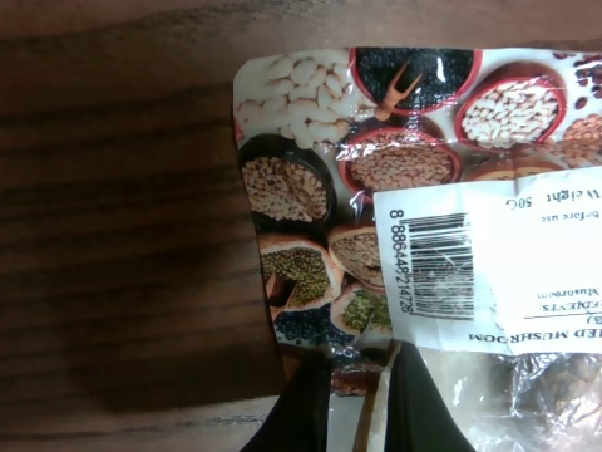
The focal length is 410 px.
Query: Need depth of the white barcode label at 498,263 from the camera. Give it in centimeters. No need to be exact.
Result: 9 cm
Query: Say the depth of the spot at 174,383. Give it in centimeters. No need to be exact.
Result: 9 cm
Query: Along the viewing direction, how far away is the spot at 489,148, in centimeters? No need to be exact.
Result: 8 cm
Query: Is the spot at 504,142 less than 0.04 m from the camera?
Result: no
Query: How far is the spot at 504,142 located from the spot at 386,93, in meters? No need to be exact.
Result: 0.03 m
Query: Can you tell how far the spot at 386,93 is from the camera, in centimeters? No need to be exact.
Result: 8 cm
